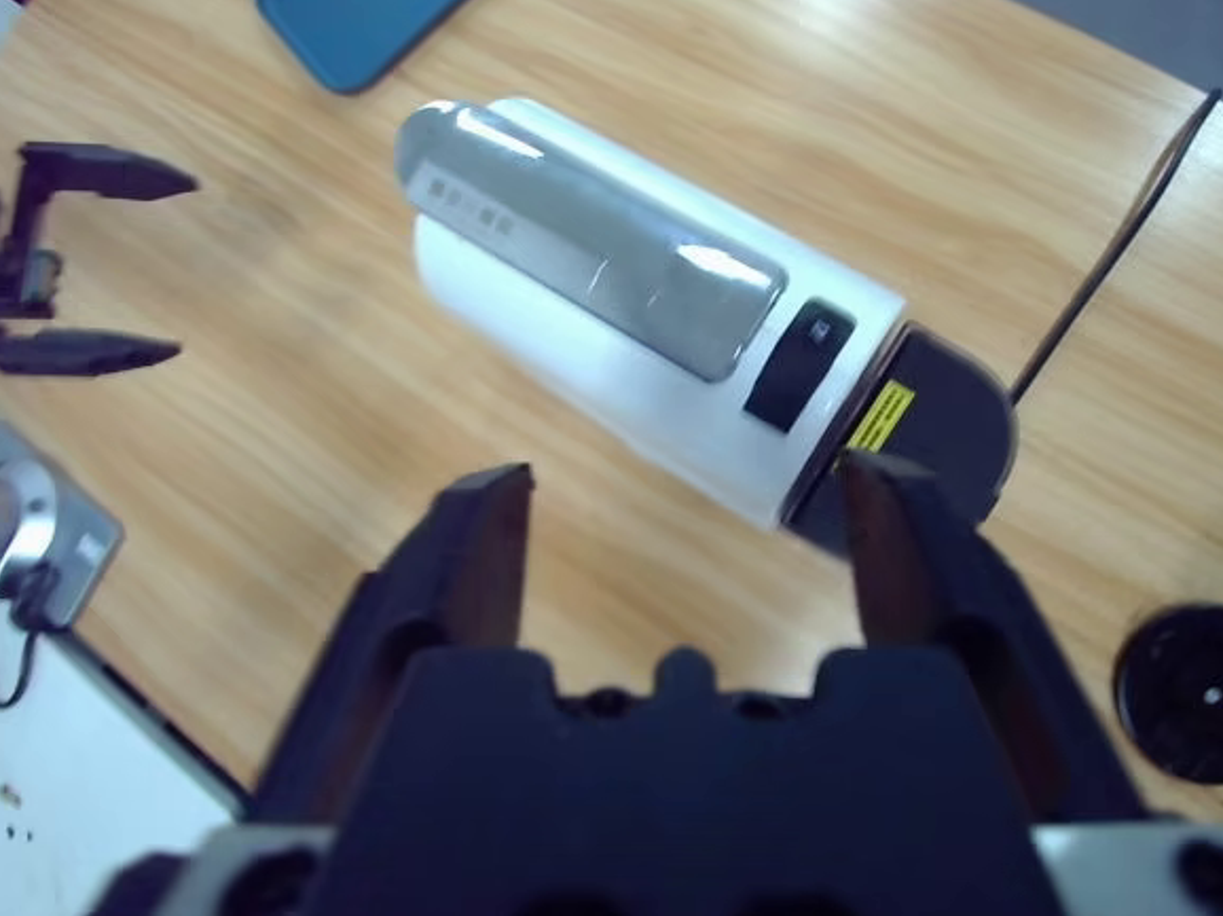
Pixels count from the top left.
breadth of the black button: 2 centimeters
depth at the black button: 23 centimeters
d(the black button at pixel (817, 335), the white machine at pixel (709, 335)): 4 centimeters
the black button tip-to-tip length: 5 centimeters
viewer distance to the white machine at pixel (709, 335): 23 centimeters
